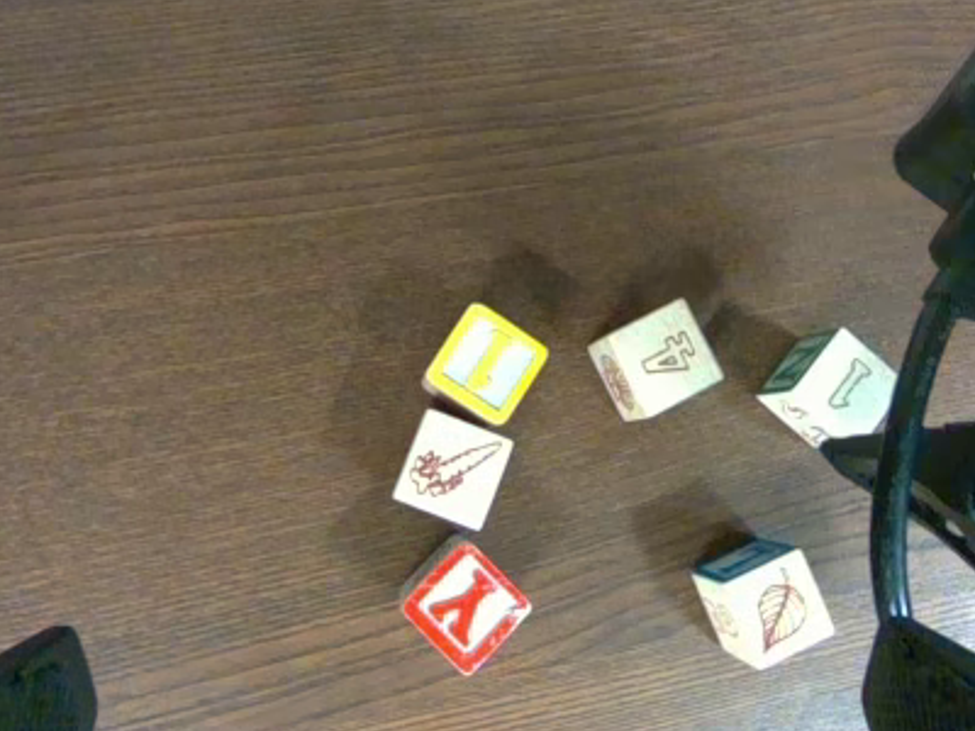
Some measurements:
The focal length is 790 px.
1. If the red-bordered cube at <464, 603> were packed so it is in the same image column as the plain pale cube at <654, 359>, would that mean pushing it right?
yes
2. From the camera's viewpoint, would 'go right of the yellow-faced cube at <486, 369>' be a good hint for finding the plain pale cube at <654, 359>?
yes
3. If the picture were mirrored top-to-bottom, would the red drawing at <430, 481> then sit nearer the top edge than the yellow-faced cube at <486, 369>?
yes
